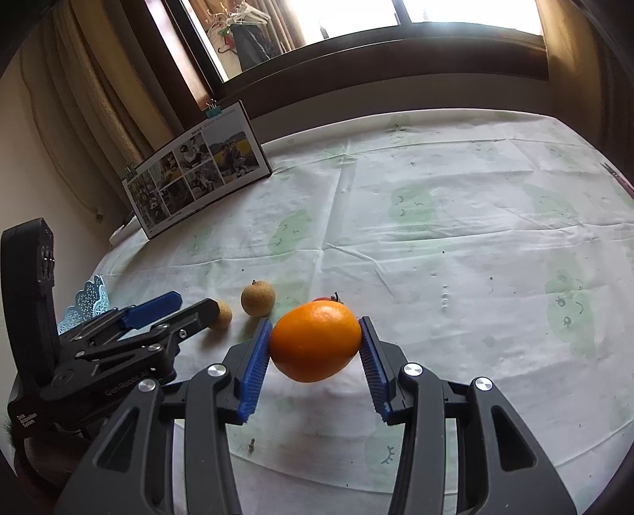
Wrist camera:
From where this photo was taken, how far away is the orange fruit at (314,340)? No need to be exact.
Approximately 10 cm.
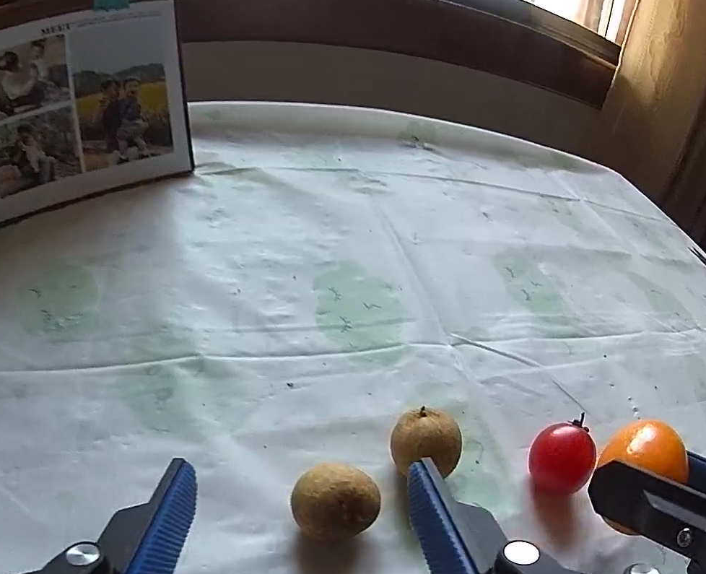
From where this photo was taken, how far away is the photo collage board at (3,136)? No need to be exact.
Approximately 22 cm.
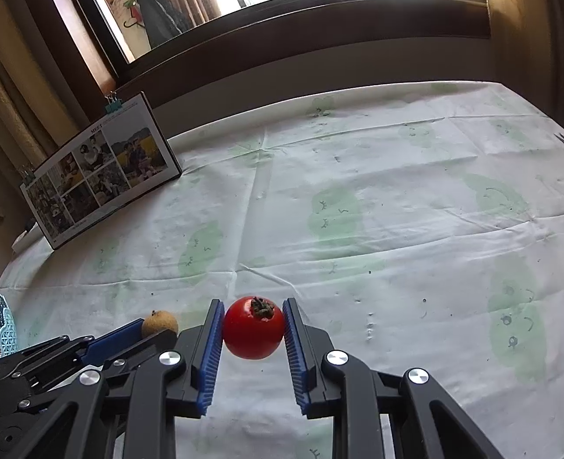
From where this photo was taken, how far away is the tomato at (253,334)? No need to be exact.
Approximately 10 cm.
